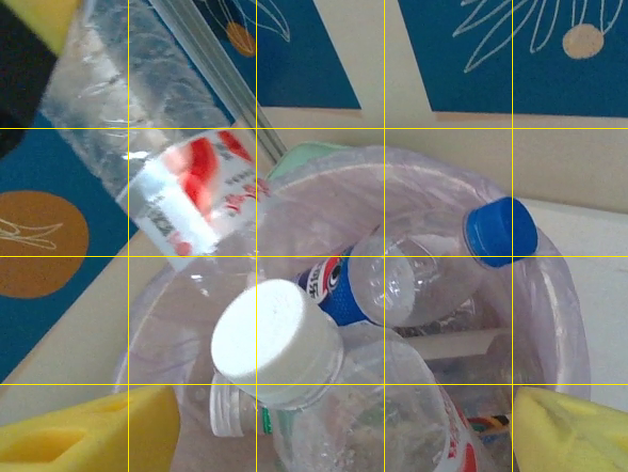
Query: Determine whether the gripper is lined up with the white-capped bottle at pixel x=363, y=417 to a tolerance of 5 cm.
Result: Yep.
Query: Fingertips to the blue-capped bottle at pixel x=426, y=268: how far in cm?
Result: Distance is 13.2 cm.
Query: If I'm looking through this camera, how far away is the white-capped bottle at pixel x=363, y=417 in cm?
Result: About 12.8 cm from the camera.
